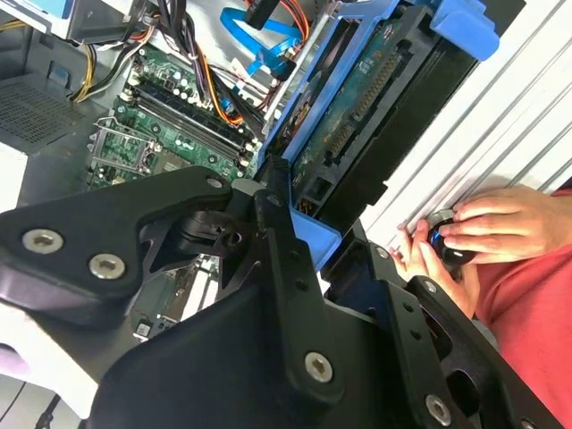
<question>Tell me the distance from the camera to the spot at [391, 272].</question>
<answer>11.6 centimetres</answer>
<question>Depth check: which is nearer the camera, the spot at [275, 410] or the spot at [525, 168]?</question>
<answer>the spot at [275, 410]</answer>
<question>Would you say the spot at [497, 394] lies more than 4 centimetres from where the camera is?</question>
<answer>yes</answer>
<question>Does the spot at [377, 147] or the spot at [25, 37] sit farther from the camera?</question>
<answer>the spot at [25, 37]</answer>
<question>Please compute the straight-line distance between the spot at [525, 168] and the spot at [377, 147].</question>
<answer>44.1 centimetres</answer>
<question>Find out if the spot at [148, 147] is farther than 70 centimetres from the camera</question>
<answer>no</answer>
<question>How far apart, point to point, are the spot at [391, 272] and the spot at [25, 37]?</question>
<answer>45.9 centimetres</answer>
